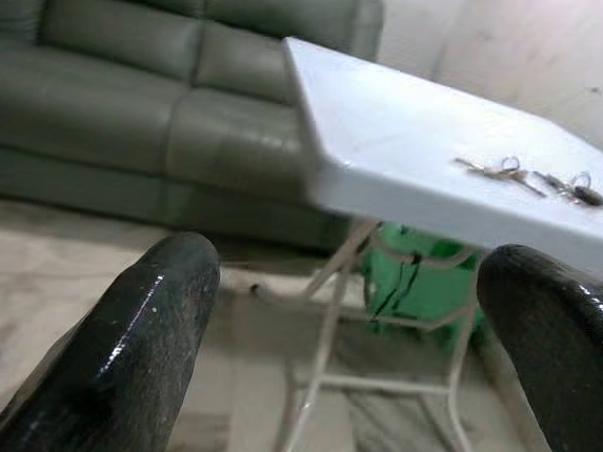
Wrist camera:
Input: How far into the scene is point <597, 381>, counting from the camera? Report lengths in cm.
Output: 6.2 cm.
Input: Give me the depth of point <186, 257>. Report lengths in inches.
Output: 3.3 in.
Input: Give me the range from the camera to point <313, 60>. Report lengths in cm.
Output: 70.7 cm.
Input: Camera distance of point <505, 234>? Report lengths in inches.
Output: 15.4 in.
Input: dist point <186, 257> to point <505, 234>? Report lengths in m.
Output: 0.373 m.
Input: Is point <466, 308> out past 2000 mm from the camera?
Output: No.
